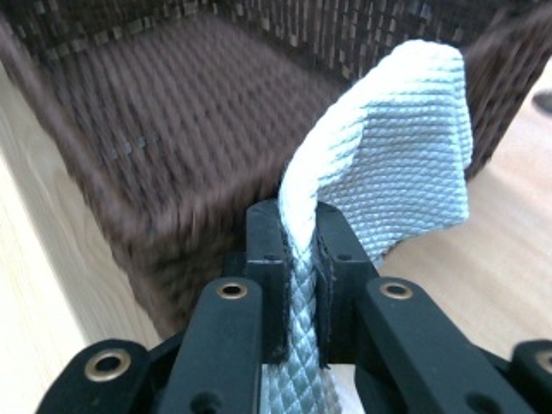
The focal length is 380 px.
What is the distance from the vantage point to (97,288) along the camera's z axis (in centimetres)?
21.4

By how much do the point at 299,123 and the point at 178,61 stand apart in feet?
0.509

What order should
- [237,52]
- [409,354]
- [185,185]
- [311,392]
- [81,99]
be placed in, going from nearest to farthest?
1. [409,354]
2. [311,392]
3. [185,185]
4. [81,99]
5. [237,52]

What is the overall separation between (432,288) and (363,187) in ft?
0.374

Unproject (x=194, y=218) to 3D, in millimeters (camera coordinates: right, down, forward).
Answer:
(-23, 3, 103)

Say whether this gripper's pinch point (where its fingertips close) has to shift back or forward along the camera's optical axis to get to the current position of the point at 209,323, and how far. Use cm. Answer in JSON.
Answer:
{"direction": "back", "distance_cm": 5.2}

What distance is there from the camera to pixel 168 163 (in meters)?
0.274

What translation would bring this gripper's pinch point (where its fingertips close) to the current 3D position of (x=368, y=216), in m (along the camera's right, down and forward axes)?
(0.034, -0.003, 0.044)

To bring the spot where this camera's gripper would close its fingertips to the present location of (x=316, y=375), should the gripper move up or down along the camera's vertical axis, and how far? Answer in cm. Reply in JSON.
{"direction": "down", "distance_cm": 3.0}

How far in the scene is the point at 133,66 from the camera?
36.5cm

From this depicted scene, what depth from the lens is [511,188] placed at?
0.276m

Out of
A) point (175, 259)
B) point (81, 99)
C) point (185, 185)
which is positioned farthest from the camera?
point (81, 99)

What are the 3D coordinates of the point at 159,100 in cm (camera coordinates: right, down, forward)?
(-10.3, -9.3, 32.5)

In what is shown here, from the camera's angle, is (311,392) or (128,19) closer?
(311,392)

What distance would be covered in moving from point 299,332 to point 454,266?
180mm

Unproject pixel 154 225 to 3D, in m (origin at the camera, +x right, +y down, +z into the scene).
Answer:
(-0.035, 0.005, 0.106)

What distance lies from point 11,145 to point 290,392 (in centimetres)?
32.4

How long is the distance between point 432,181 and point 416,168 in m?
0.014

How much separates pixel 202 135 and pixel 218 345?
256mm

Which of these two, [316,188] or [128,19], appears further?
[128,19]

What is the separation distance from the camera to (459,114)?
0.400ft

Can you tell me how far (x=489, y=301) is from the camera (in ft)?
0.708

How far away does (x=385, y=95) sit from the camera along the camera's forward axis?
9.9cm

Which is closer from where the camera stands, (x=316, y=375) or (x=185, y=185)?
(x=316, y=375)

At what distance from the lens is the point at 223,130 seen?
0.981 feet

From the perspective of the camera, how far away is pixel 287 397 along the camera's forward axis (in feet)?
0.265

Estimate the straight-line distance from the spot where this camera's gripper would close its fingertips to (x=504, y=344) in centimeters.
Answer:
15.8
